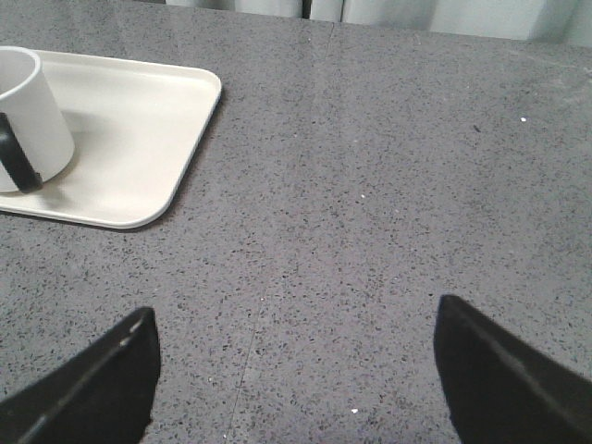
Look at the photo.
farther item, the surface at (403,49) vs the surface at (55,246): the surface at (403,49)
lens-to-surface at (490,209) distance: 38.1cm
the surface at (42,193) camera distance: 39.1cm
the surface at (95,220) z distance from camera: 35.9cm
the surface at (61,265) distance to camera: 34.5cm
camera range to the surface at (240,389): 28.4cm
